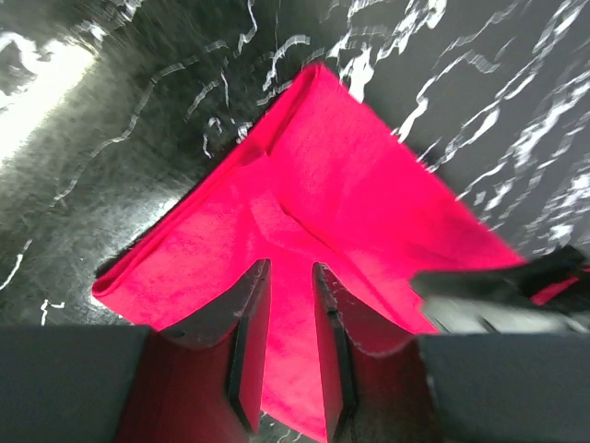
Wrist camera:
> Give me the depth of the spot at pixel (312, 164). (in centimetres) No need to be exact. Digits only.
24
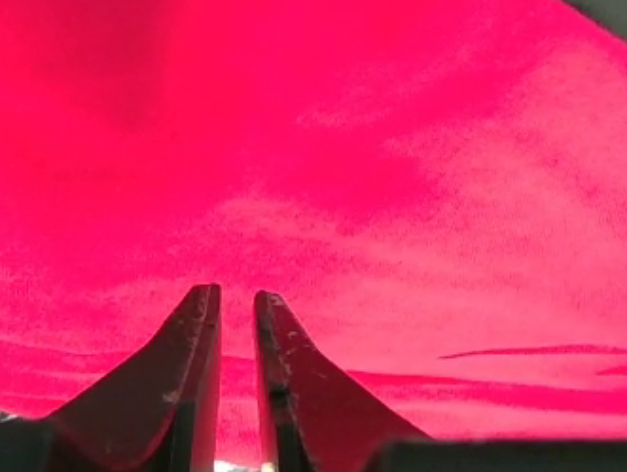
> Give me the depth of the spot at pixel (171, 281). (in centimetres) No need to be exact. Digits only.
18
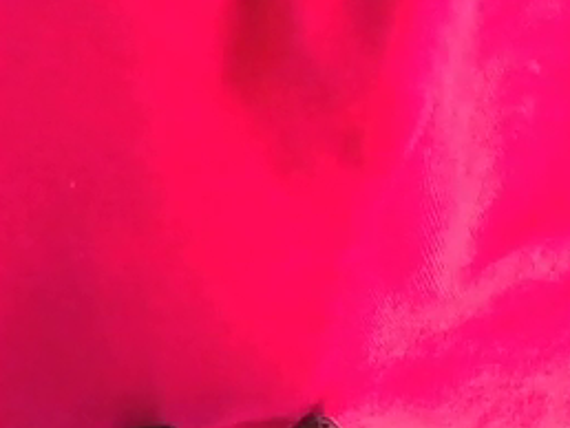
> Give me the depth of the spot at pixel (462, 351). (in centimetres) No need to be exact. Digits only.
15
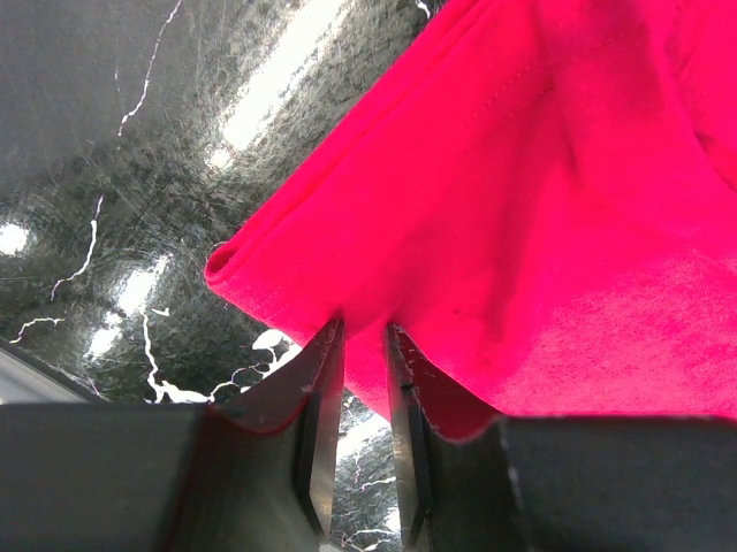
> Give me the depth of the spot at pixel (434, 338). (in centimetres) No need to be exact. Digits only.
15
